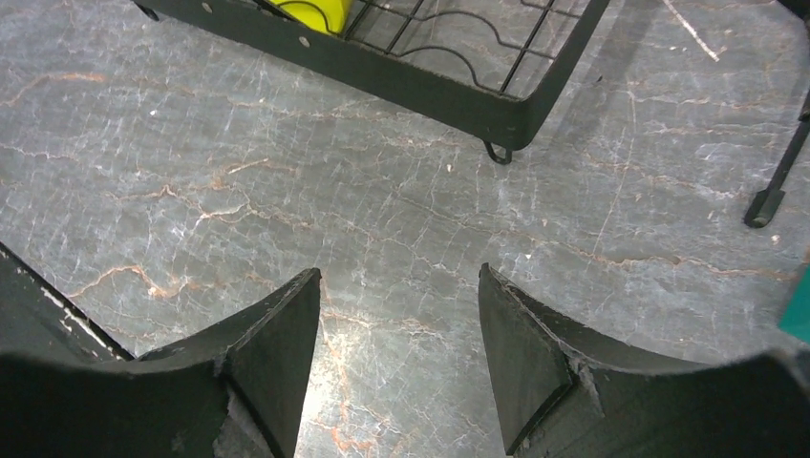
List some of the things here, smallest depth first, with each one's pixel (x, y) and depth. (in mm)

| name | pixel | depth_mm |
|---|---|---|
| teal object | [795, 322] | 209 |
| black tripod | [766, 202] | 223 |
| black wire dish rack | [493, 72] | 298 |

